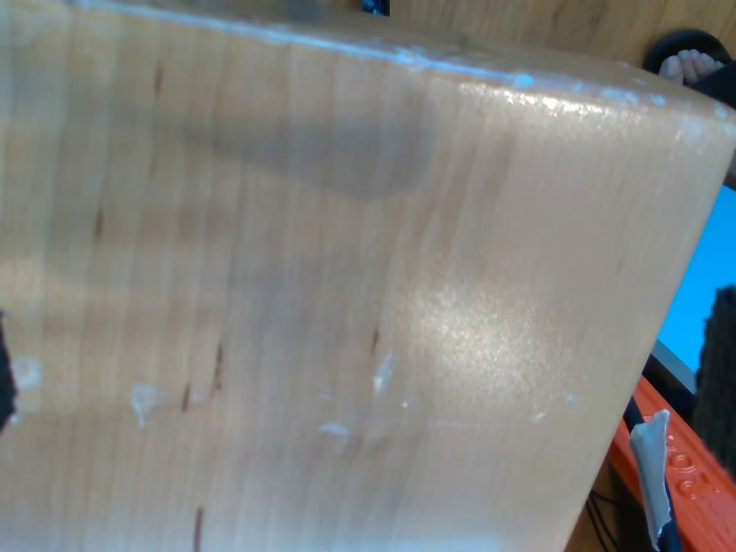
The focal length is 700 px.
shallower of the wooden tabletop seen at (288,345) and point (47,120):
Point (47,120)
